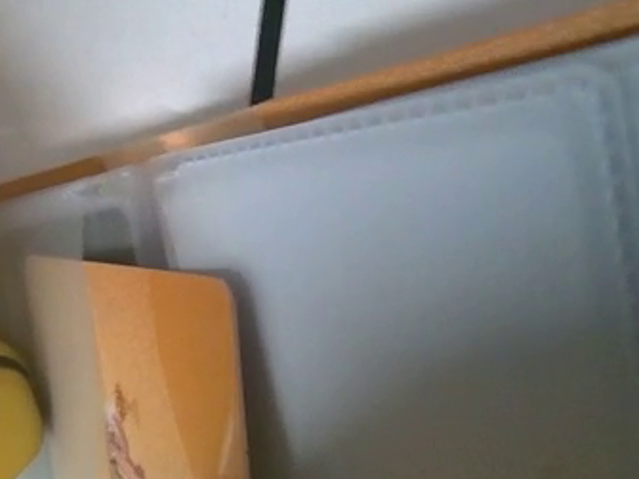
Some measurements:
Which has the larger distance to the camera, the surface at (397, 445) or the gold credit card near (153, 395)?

the gold credit card near (153, 395)

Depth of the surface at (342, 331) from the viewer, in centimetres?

roughly 8.3 cm

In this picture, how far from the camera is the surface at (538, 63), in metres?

roughly 0.068 m

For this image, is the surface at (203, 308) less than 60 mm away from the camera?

no

